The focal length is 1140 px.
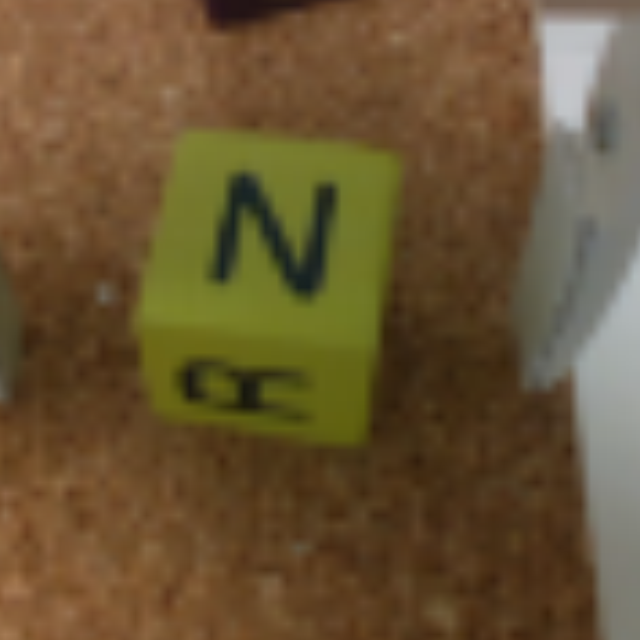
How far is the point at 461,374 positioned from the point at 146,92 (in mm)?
84

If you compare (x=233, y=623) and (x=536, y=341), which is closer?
(x=233, y=623)

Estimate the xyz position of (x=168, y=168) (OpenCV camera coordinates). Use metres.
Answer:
(-0.028, -0.028, 0.213)

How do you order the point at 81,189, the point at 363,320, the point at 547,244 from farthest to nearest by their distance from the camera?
the point at 81,189 → the point at 547,244 → the point at 363,320

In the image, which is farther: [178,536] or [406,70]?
[406,70]

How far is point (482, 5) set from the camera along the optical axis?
0.236 m

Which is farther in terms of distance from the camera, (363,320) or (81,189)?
(81,189)

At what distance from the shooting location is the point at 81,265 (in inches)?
7.95

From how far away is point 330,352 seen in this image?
0.158 m

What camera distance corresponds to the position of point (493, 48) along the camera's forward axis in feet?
0.752

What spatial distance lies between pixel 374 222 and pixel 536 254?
0.038 metres

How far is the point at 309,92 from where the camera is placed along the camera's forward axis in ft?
0.732

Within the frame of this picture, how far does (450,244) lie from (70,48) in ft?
0.284

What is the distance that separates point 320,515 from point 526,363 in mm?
44

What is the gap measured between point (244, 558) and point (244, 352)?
0.035 meters

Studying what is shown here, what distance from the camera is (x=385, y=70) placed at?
0.742 feet

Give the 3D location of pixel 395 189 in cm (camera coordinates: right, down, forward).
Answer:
(1.1, -1.9, 17.0)

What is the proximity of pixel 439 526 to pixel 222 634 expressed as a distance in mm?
37

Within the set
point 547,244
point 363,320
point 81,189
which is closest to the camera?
point 363,320

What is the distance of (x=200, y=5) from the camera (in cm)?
23.1

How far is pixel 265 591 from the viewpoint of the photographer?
0.172 m

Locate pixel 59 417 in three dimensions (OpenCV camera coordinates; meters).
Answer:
(-0.043, 0.016, 0.187)

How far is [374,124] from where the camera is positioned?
219mm
